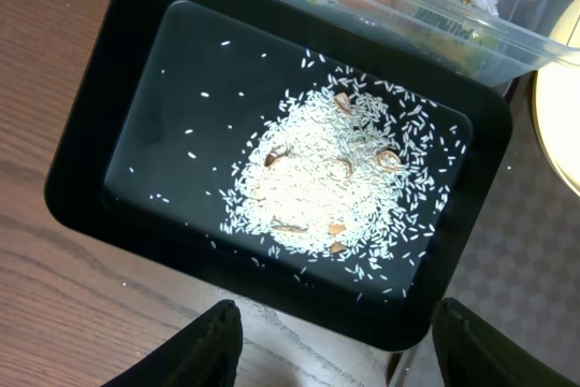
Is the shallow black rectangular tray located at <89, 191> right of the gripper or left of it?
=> left
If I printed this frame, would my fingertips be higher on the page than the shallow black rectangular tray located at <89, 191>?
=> no
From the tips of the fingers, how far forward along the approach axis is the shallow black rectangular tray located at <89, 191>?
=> 15.8 centimetres
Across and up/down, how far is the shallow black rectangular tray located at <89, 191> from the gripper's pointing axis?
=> left: 18.0 centimetres, then down: 3.8 centimetres
